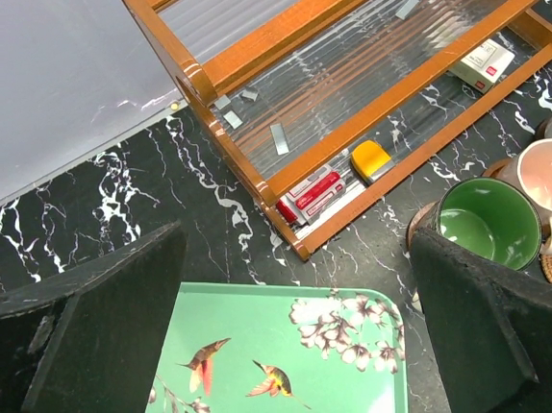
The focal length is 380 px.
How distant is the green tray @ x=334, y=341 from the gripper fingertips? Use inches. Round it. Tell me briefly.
14in.
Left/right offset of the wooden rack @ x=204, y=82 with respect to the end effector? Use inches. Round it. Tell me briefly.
2in left or so.
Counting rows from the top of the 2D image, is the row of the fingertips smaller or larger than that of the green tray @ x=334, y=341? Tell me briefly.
The row number is smaller for the fingertips.
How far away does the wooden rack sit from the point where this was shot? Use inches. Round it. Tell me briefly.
Maybe 9in.
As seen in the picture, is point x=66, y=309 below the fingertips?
Yes.
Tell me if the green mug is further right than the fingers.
Yes
